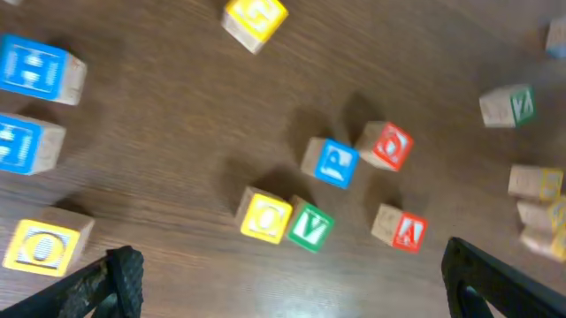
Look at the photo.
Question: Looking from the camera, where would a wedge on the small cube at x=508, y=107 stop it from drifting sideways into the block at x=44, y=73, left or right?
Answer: left

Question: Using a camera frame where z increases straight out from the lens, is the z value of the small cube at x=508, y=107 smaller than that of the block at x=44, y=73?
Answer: no

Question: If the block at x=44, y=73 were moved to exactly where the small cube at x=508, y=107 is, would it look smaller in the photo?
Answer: yes

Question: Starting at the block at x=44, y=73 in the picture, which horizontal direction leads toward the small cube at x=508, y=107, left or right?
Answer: right

